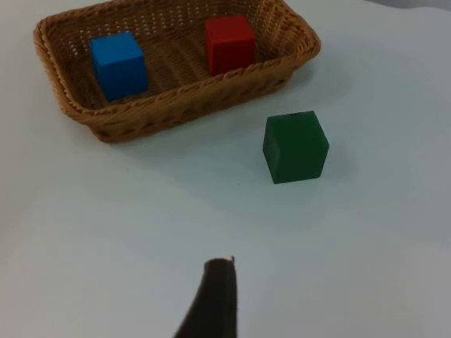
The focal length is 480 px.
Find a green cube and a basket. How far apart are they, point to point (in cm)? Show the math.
Green cube: at (295, 142), depth: about 45.4 cm
Basket: at (165, 18), depth: about 60.9 cm
Gap in the image plane: about 21.0 cm
Depth gap = 60.9 - 45.4 = 15.5 cm
Straight-line distance = sqrt(gap in the image plane^2 + depth gap^2) = sqrt(21.0^2 + 15.5^2) = 26.1 cm
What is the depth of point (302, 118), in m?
0.473
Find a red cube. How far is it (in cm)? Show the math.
Pixel: (228, 34)
Edges: (205, 47), (254, 42)
Span in pixels = sqrt((254 - 205)^2 + (47 - 42)^2) = 49 px
Actual span: about 5.6 cm
Depth = focal length * actual span / span in pixels = 480 * 5.6 / 49 = 54.9 cm
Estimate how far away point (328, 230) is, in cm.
44.9
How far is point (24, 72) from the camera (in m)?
0.600
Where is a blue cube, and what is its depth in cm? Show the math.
Pixel: (118, 55)
Edges: (112, 35), (127, 96)
Span in pixels = sqrt((127 - 112)^2 + (96 - 35)^2) = 63 px
Actual span: about 6.8 cm
Depth = focal length * actual span / span in pixels = 480 * 6.8 / 63 = 51.8 cm
